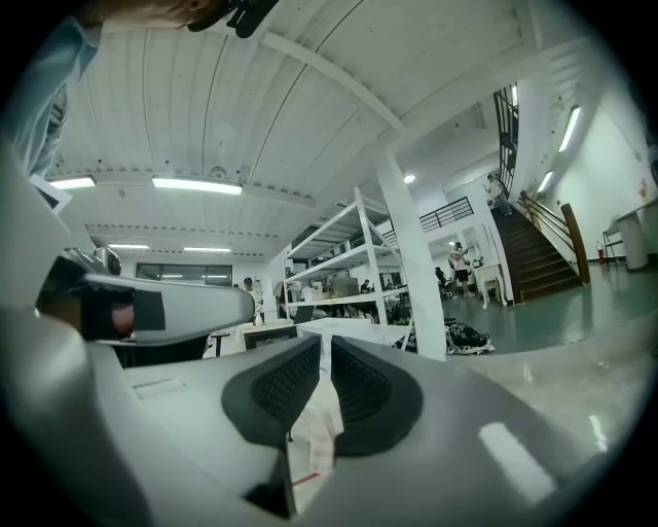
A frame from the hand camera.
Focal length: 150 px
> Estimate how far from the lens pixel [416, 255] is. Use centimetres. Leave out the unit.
130.5
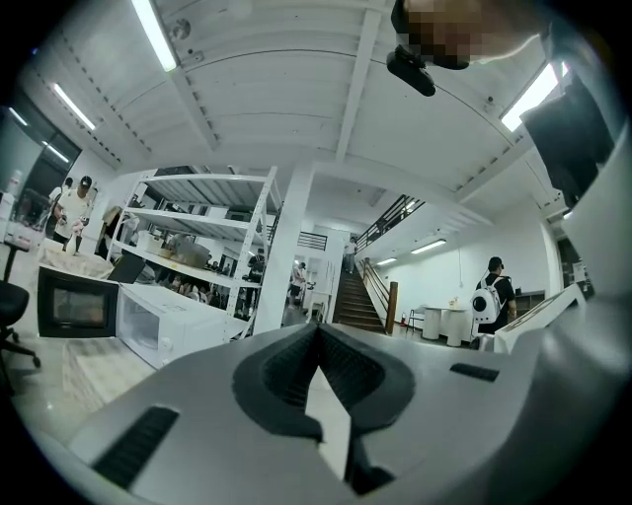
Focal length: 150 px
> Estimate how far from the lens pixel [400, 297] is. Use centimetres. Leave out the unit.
444.3
